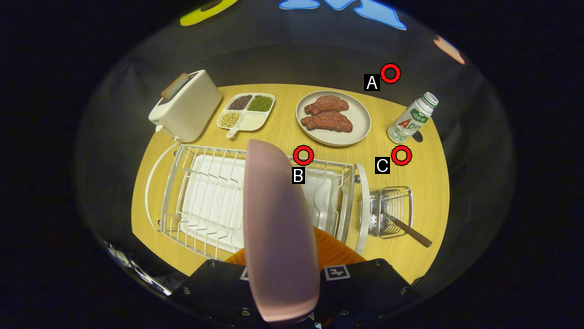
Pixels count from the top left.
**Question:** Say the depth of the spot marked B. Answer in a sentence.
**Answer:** I'd say 336 mm.

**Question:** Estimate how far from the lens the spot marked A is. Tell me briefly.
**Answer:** 318 mm, roughly.

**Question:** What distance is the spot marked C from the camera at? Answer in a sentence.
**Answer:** The spot marked C sits about 331 mm away.

